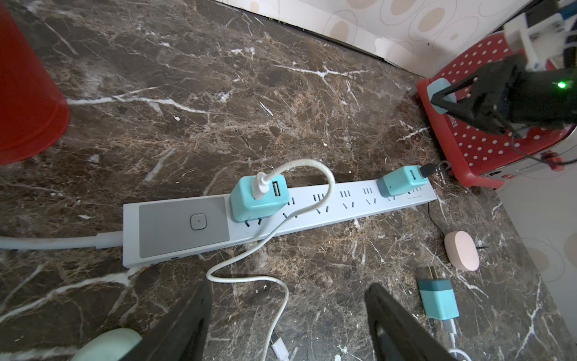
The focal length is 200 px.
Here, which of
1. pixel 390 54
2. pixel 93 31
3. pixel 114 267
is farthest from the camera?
pixel 390 54

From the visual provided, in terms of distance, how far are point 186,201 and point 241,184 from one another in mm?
57

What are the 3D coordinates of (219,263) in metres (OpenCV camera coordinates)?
(-0.064, 0.075, 0.195)

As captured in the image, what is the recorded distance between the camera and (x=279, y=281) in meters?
0.207

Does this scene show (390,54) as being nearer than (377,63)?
No

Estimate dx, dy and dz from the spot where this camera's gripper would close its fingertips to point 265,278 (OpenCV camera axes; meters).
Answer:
(-0.021, 0.043, 0.110)

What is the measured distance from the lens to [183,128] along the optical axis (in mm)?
228

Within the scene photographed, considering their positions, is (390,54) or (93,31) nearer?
(93,31)

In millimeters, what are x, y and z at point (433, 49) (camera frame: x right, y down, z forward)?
(439, -365, 600)

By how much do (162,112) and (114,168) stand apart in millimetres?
74

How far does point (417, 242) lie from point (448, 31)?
0.575 m

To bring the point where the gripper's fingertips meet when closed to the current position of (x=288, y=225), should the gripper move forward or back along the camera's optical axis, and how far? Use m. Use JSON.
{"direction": "forward", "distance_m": 0.112}

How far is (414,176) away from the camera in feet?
0.836

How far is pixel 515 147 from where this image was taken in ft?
1.189

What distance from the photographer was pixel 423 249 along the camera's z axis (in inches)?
12.98

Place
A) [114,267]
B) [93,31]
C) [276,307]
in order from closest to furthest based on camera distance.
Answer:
[114,267] → [276,307] → [93,31]

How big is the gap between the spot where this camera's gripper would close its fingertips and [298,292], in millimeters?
139

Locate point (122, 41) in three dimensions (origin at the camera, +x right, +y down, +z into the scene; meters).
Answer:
(-0.190, -0.151, 0.234)

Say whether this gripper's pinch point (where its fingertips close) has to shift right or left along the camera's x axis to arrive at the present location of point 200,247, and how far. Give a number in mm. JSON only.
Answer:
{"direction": "left", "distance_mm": 70}

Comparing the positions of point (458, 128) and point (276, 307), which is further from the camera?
point (458, 128)

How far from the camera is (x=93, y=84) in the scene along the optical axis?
204 millimetres

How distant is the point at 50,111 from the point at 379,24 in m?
0.633

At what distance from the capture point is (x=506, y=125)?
264mm

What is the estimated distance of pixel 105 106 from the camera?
20.2cm

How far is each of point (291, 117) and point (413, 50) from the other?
1.761 feet

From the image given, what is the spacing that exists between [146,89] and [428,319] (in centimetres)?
45.6

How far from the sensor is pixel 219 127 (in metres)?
0.249
